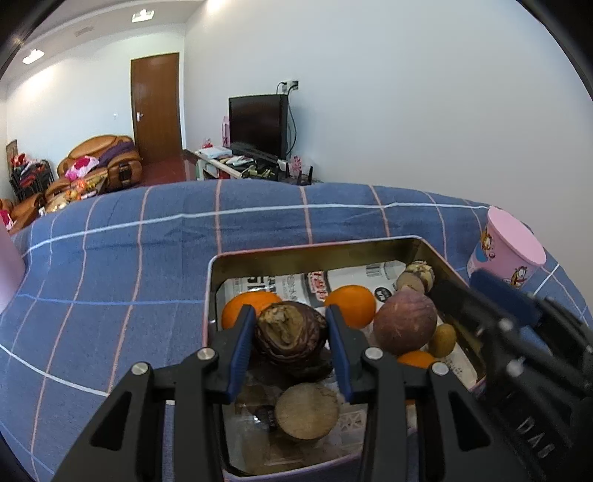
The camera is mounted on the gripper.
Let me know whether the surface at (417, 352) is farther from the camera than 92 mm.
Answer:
yes
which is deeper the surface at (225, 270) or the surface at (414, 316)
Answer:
the surface at (225, 270)
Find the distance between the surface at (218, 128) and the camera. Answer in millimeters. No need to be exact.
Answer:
2261 mm
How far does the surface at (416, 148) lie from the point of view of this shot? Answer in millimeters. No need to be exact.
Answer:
829 mm
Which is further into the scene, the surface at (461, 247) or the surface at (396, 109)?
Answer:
the surface at (396, 109)
